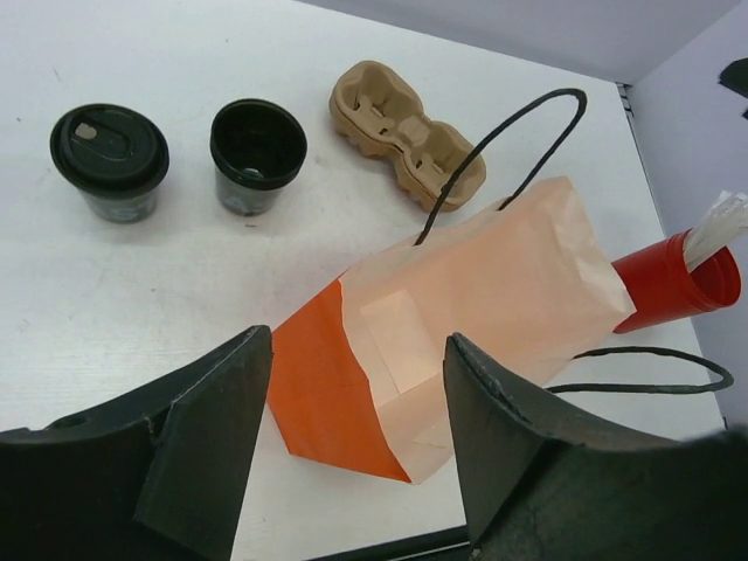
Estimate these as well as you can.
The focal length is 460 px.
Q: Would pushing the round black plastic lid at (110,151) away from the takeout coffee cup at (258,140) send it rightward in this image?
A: no
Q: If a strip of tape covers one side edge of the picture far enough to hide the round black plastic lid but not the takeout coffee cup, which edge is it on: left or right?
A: left
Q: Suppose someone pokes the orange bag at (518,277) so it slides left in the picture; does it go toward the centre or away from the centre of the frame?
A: toward the centre
